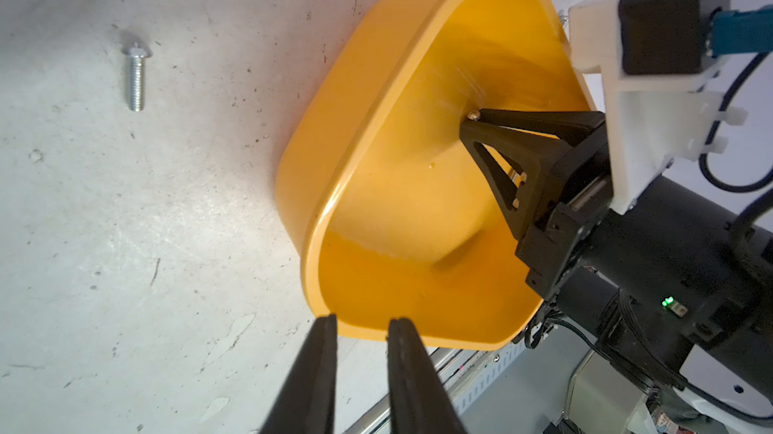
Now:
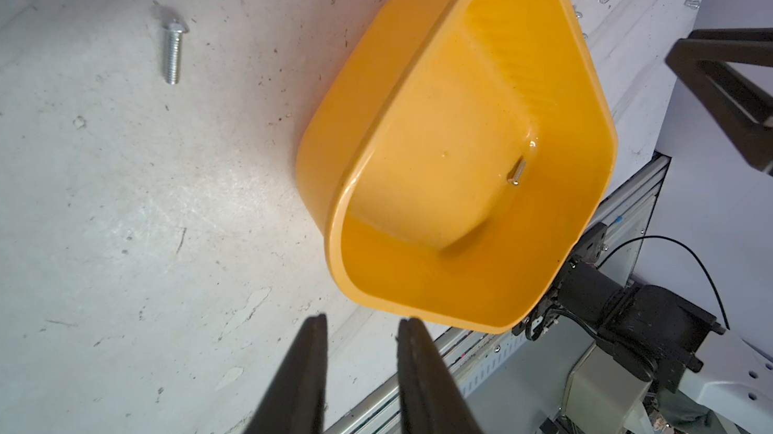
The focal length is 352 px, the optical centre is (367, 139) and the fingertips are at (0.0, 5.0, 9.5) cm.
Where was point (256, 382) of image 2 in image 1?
[243, 411]
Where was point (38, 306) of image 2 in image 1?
out of view
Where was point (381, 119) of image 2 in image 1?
[355, 144]
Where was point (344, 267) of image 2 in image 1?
[321, 295]
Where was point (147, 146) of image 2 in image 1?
[113, 176]
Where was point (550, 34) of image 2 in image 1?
[536, 43]
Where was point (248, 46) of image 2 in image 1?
[219, 67]
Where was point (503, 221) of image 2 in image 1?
[496, 232]
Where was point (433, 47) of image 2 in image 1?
[408, 65]
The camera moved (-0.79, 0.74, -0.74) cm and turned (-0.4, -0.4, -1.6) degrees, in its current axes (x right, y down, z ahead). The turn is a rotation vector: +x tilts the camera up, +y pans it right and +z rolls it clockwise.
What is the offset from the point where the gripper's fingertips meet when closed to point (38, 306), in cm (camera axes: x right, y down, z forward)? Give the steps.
In image 1: out of view, so can't triangulate
Estimated depth ≈ 14.6 cm
Right of the camera ≈ -13.7 cm
Down from the camera ≈ 6.6 cm
Offset = (right, down, depth) - fingertips = (-13.7, 6.6, 14.6) - (0.0, 5.0, 9.5) = (-13.7, 1.6, 5.1) cm
Between the fingers? no
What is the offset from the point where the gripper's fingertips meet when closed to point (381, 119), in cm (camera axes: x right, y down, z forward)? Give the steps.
In image 1: (355, 144)
Lens distortion: small
With the camera's turn undone = (355, 144) rotated by (0.4, 0.4, 1.6) degrees = (357, 141)
Disparity in x = 357 - 381 = -24 px
Pixels from centre = 357 - 367 = -10 px
Depth = (focal length * move right - pixels from centre * move ahead) / disparity = (352 * (-0.79) - (-10) * (-0.74)) / (-24) = (-278.08 - 7.4) / (-24) = -285.48 / (-24) = 11.9 cm
Right of the camera = (x - centre x) * depth / focal length = (381 - 367) * 11.9 / 352 = 0.5 cm
Down from the camera = (y - centre y) * depth / focal length = (119 - 139) * 11.9 / 352 = -0.7 cm
Offset = (right, down, depth) - fingertips = (0.5, -0.7, 11.9) - (0.0, 5.0, 9.5) = (0.5, -5.7, 2.4) cm
Between the fingers? no
